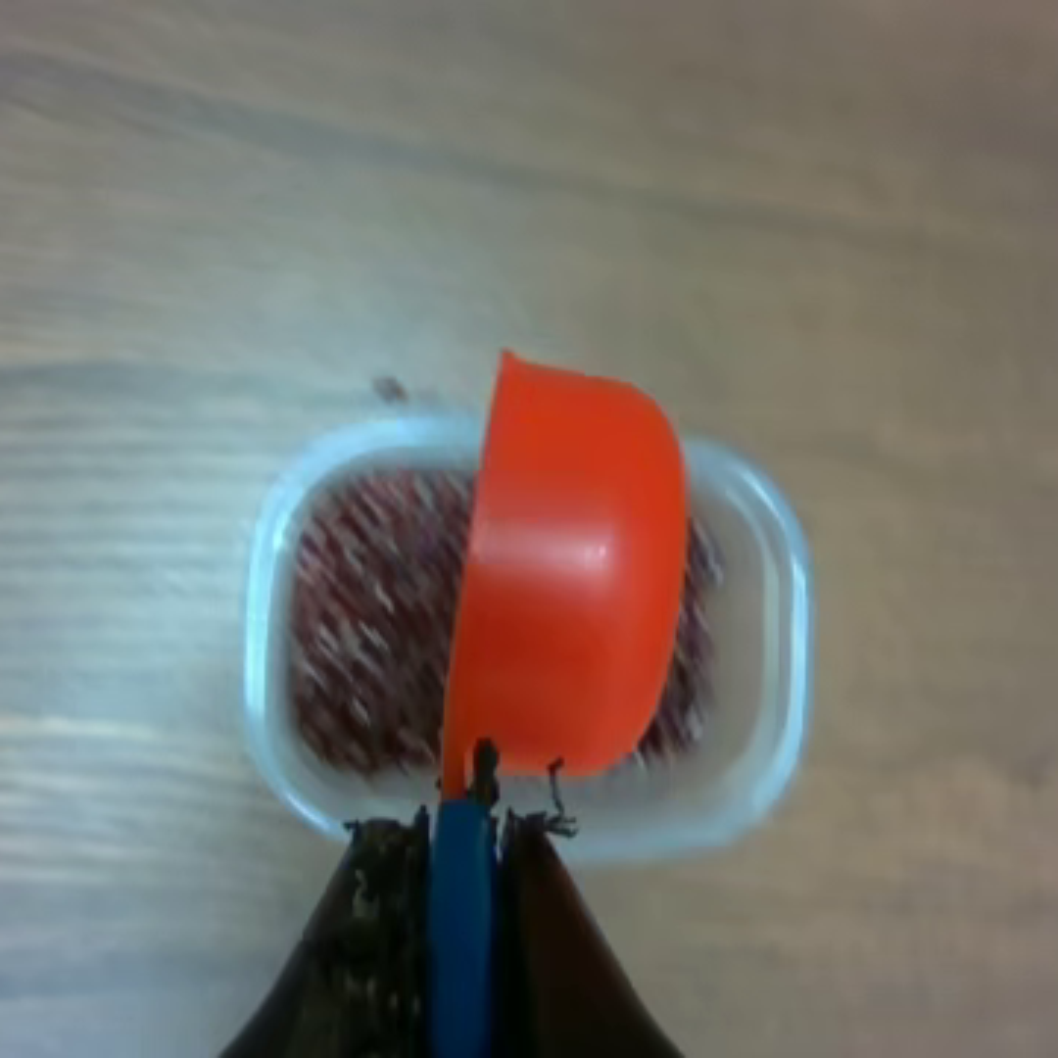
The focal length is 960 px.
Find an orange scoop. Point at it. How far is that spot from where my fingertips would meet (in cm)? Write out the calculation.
Where the fingertips would meet: at (480, 875), depth ≈ 9.5 cm
Orange scoop: at (580, 512), depth ≈ 12.1 cm
Forward = object depth - fingertip depth = 12.1 - 9.5 = 2.6 cm
Right of the fingertips ≈ 1.3 cm
Down from the fingertips ≈ -3.6 cm
Distance = √(forward² + right² + down²) = √(2.6² + 1.3² + (-3.6)²) = 4.6 cm
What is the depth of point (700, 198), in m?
0.358
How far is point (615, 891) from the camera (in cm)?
33.6
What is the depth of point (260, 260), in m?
0.328
